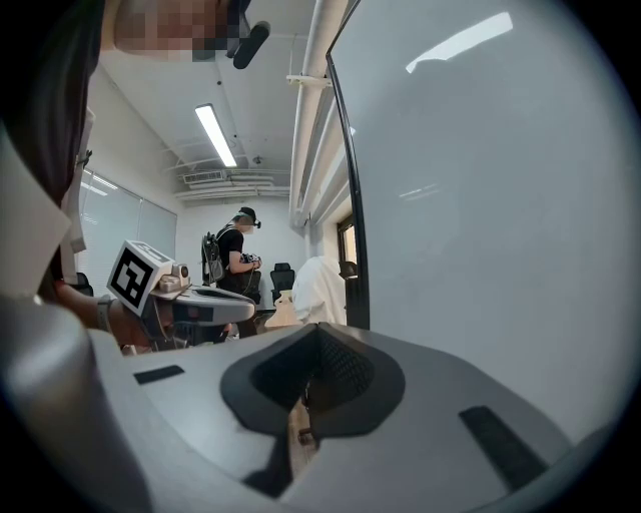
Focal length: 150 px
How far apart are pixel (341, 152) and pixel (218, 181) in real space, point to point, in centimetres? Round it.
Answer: 269
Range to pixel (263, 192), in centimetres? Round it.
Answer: 294
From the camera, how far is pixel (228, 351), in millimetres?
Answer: 60
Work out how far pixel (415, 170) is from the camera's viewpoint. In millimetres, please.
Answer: 113
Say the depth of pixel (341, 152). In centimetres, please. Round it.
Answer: 108
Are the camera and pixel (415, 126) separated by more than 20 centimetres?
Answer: No
